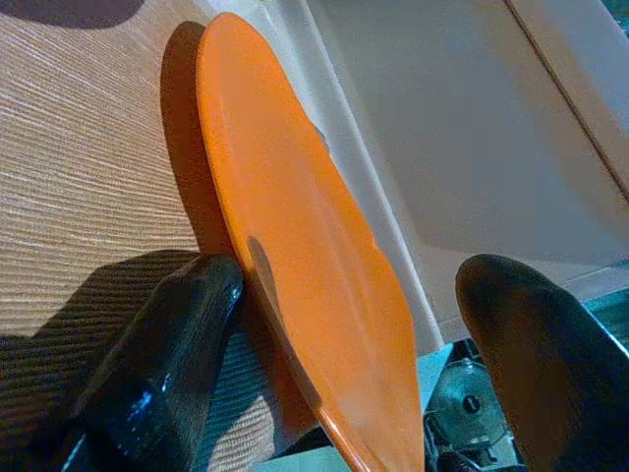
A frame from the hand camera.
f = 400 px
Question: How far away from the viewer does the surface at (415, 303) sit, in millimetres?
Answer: about 341 mm

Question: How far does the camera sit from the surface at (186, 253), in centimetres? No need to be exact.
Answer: about 11 cm

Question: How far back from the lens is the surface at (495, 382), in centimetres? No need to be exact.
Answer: about 9 cm

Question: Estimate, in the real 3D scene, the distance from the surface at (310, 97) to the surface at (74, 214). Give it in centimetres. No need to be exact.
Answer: about 33 cm

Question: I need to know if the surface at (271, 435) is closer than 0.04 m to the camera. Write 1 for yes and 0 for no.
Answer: 0

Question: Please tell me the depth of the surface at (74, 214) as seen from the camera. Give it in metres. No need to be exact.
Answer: about 0.08 m

